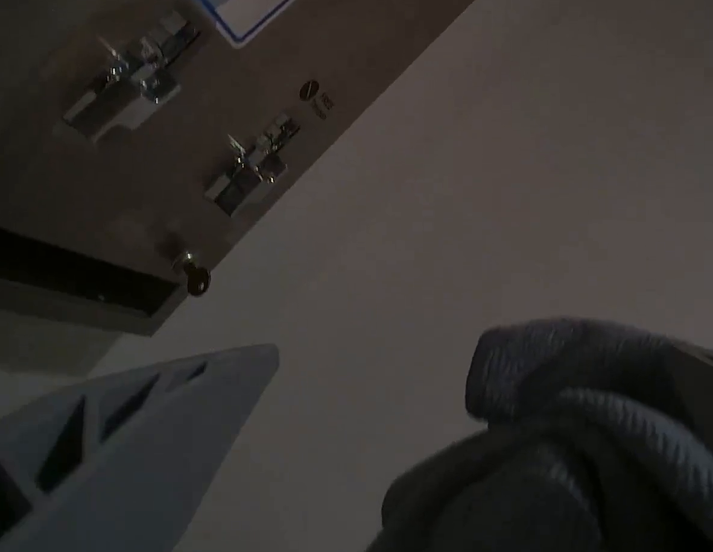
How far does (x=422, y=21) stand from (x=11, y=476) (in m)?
0.42

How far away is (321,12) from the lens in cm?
35.2

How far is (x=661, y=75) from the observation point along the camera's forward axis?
618 mm

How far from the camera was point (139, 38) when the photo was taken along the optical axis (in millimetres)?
288

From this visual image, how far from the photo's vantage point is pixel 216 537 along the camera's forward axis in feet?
2.48

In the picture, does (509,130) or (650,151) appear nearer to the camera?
(650,151)

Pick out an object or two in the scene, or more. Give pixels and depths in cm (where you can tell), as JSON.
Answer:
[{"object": "cloth", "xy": [579, 496]}, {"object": "blue-bordered label", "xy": [248, 4], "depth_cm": 31.4}]

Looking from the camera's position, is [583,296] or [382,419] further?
[382,419]

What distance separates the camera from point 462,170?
2.277ft

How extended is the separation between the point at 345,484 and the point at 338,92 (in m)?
0.48

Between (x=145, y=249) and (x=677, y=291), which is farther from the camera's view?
(x=677, y=291)

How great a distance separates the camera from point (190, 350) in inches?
26.19

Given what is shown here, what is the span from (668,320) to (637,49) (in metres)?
0.33

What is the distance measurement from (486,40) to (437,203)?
203mm

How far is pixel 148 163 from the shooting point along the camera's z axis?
0.35 m

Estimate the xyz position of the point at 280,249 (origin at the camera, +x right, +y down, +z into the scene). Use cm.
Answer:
(-8.3, -2.6, 64.4)

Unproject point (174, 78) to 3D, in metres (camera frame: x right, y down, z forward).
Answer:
(-0.102, -0.105, 0.321)

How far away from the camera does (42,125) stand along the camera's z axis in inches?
11.38
